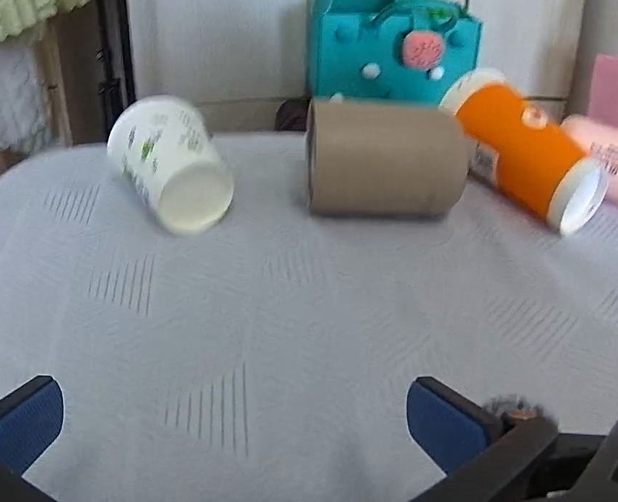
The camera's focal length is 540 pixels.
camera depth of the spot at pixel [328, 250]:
33.8 cm
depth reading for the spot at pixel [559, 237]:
37.4 cm
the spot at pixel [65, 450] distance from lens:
20.2 cm
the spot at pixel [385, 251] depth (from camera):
34.3 cm
